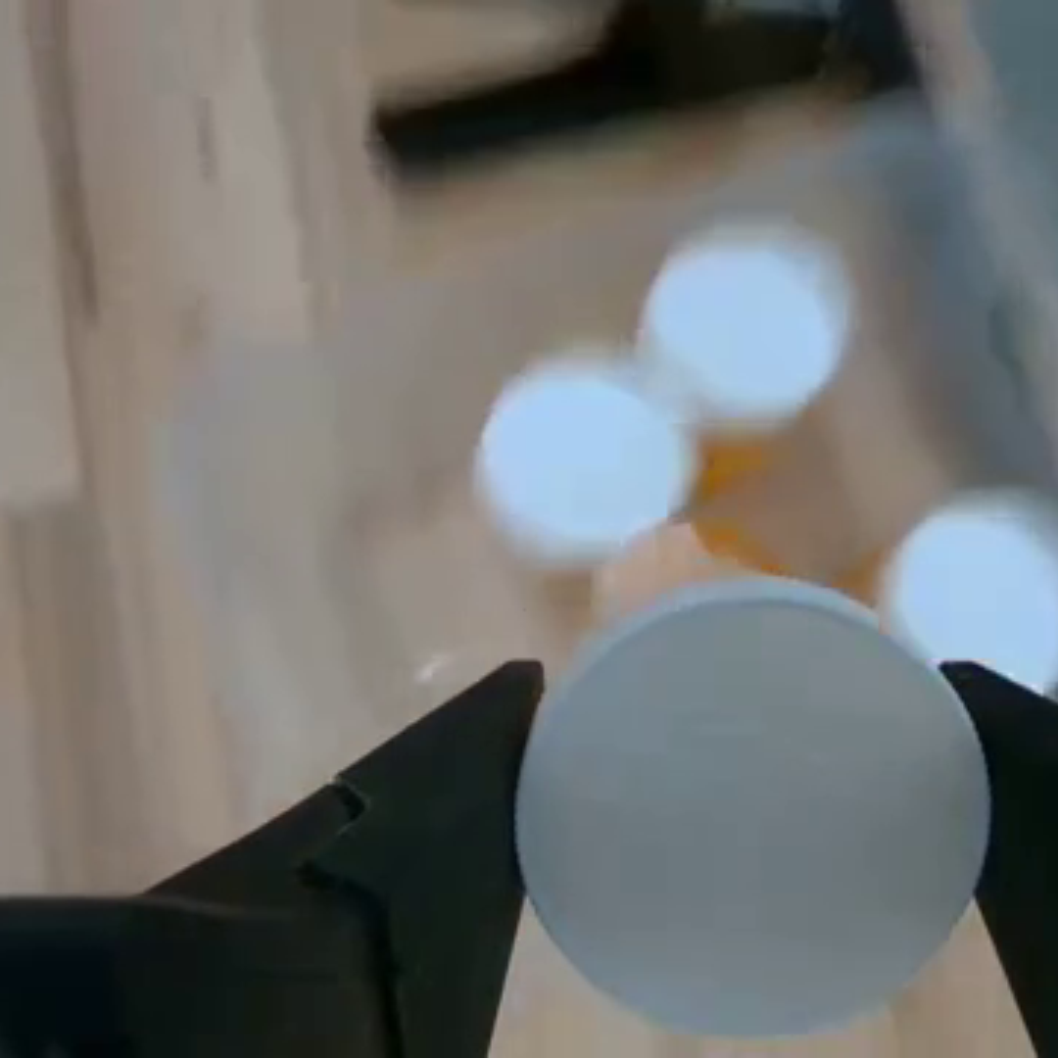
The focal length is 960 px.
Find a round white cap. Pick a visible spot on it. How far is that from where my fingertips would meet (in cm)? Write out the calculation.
Where the fingertips would meet: at (760, 696), depth ≈ 10.9 cm
Round white cap: at (756, 780), depth ≈ 8.4 cm
Forward = object depth - fingertip depth = 8.4 - 10.9 = -2.5 cm
Right of the fingertips ≈ -0.3 cm
Down from the fingertips ≈ 0.3 cm
Total distance = √(forward² + right² + down²) = √((-2.5)² + (-0.3)² + 0.3²) = 2.5 cm
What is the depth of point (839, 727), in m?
0.085
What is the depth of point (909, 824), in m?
0.086
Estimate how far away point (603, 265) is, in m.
0.288
